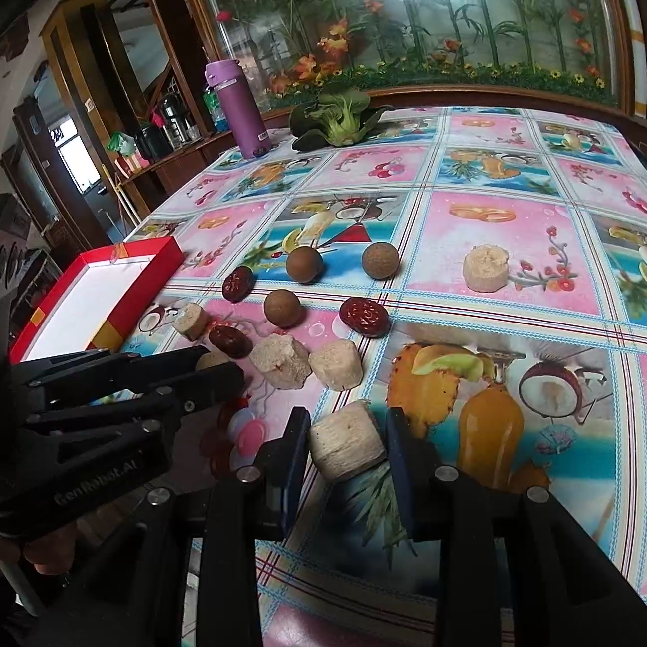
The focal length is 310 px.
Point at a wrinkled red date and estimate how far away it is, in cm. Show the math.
Location: (363, 315)
Edges: (357, 332), (373, 301)
Span in the image = √((373 - 357)² + (332 - 301)²) = 35 px
True span ≈ 1.8 cm
Depth = focal length × true span / span in the image = 310 × 1.8 / 35 = 15.9 cm
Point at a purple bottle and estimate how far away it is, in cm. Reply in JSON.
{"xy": [250, 117], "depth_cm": 43.9}
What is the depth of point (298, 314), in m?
0.173
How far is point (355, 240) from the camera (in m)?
0.223
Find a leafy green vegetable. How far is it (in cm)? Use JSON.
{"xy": [341, 115], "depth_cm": 35.4}
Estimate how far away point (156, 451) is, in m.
0.079
